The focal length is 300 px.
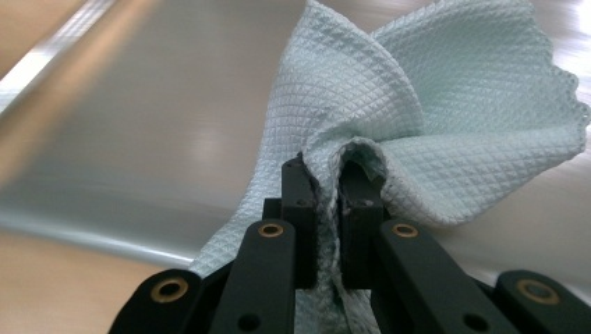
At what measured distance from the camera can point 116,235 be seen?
0.114m

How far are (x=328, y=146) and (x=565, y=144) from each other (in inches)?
2.73

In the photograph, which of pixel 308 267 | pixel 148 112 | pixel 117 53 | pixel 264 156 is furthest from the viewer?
pixel 117 53

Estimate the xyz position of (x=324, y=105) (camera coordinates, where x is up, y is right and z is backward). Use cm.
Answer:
(1.8, 0.9, -8.9)

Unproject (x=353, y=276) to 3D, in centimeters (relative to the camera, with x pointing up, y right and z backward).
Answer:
(-2.7, 1.5, -7.5)

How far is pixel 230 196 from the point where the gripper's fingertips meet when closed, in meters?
0.033

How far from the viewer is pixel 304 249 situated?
7.7 centimetres

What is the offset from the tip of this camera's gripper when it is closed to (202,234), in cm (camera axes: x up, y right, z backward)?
(-1.9, -4.3, 0.0)

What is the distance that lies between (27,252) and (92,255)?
2.4cm

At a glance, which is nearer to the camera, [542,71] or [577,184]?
[542,71]

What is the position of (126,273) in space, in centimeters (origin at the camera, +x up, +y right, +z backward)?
(-3.8, -6.0, -10.7)

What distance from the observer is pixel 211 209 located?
12.0cm

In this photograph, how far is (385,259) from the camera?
65mm

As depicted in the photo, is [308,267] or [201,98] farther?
[201,98]

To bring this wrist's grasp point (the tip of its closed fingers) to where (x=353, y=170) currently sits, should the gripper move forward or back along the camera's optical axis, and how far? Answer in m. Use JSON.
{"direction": "back", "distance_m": 0.023}

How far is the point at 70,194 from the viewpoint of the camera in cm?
12.3

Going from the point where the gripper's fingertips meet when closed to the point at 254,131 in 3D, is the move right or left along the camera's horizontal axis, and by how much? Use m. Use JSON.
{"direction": "left", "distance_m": 0.028}

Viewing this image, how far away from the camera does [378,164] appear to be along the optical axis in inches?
3.51

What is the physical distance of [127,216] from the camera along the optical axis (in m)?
0.118

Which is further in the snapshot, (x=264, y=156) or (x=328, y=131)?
(x=264, y=156)

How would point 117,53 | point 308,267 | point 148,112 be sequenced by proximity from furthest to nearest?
1. point 117,53
2. point 148,112
3. point 308,267

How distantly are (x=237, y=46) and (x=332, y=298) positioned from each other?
5.79 inches

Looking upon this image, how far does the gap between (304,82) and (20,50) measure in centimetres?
18.2

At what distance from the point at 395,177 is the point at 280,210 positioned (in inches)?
1.32

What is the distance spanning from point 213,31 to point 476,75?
0.145 metres

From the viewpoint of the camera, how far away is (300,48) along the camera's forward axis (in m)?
0.096

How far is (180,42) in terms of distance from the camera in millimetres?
176
